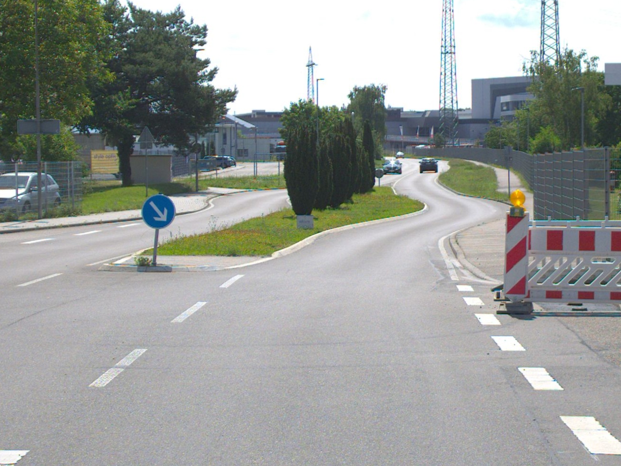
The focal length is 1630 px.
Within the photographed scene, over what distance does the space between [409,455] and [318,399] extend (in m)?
2.43

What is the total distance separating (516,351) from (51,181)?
42821 mm

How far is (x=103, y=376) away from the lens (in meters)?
13.2

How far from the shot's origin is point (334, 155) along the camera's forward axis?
6189cm

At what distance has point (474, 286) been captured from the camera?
2492 centimetres

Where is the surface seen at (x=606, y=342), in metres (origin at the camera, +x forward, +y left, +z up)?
(16.31, -2.98, -1.09)

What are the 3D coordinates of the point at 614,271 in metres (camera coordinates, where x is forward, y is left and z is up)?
(24.60, -4.60, -0.58)

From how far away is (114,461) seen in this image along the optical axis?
9.19 meters

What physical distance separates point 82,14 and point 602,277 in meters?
46.1

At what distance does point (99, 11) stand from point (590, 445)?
60.9 meters

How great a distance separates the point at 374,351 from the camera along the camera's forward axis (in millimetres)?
15333

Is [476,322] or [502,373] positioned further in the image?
[476,322]

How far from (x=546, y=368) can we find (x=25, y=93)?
5869cm

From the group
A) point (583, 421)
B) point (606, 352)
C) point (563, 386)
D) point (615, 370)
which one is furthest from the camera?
point (606, 352)

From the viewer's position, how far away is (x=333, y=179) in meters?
55.4

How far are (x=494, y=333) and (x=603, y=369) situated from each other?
3202mm

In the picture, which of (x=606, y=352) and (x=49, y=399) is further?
(x=606, y=352)

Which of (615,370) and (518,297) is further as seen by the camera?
(518,297)

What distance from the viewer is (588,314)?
20.2 metres

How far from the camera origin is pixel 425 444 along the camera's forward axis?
1005cm

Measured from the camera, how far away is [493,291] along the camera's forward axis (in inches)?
940

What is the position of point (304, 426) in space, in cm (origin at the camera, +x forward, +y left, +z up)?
(1064, 4, -126)

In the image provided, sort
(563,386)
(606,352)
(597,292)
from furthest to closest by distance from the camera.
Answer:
(597,292) → (606,352) → (563,386)
